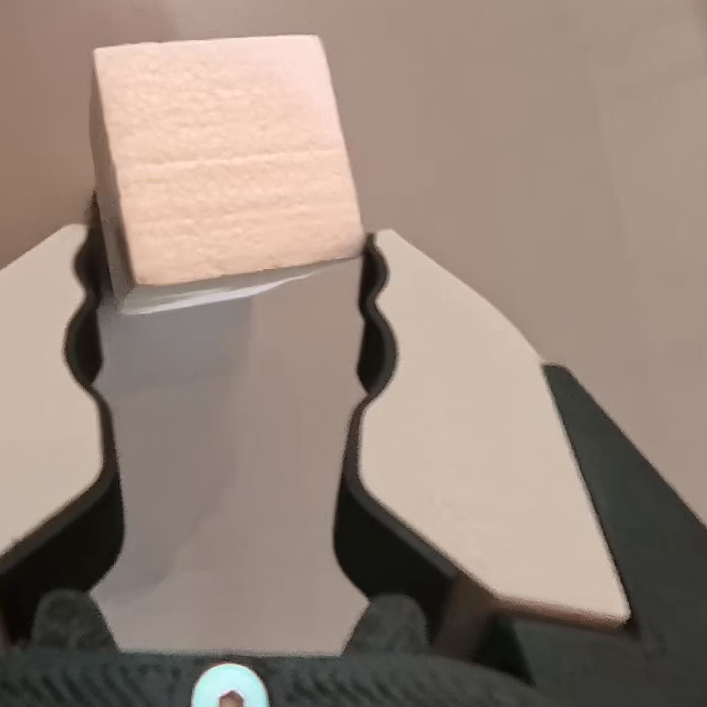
Could you work out the distance between the surface at (120,690) and the surface at (410,384)? Answer in cm. Roughly is fine.

roughly 5 cm

I'm trying to tell which is farther from the camera, the surface at (263,532) or the surface at (410,384).

The surface at (263,532) is deeper.

Say the depth of the surface at (366,220). Answer in cm. Roughly is fine.

It's about 24 cm away.

Need the farther of the surface at (654,330) and the surface at (306,673) from the camera.

The surface at (654,330) is further.

How far away from the viewer does the surface at (120,690) sit? Answer in cm. Roughly is fine.

5 cm or so.

